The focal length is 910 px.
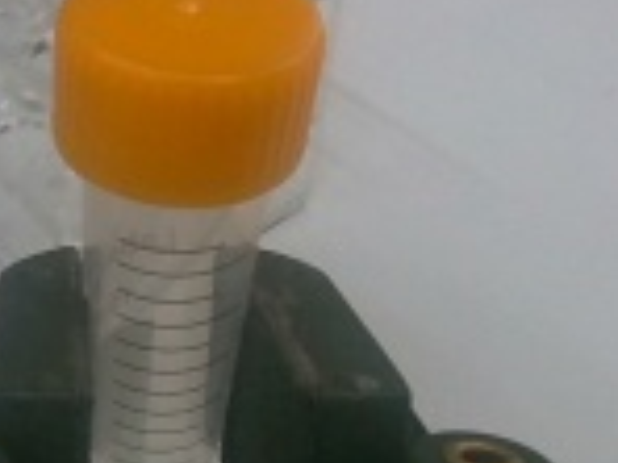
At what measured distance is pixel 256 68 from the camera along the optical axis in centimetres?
6.5

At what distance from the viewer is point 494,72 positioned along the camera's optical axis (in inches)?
12.57

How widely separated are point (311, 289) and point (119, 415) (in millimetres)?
24

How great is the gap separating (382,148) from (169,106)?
227mm

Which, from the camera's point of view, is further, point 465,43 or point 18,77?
point 465,43

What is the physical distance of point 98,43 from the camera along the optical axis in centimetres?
6.4

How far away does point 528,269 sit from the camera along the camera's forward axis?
25.9cm

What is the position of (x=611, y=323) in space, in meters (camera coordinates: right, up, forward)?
(0.073, -0.024, 0.249)

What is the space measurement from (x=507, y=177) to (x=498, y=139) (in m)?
0.017

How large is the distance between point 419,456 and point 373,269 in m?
0.176

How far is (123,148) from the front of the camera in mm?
65

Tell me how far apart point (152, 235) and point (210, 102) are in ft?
0.043

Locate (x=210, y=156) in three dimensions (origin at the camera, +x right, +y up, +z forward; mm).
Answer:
(-7, 5, 66)

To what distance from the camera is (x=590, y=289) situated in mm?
257

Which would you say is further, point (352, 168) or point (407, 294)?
point (352, 168)

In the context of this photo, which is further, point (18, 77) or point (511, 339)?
point (511, 339)

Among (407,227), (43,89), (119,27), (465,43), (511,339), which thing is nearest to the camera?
(119,27)

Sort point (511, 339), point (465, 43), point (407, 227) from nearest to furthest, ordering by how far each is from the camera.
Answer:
1. point (511, 339)
2. point (407, 227)
3. point (465, 43)

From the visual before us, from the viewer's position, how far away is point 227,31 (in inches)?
2.65

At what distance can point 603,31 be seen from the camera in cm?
34.1

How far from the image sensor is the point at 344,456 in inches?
3.08

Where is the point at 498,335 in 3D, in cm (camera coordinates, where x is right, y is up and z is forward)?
(4.6, -2.7, 24.1)
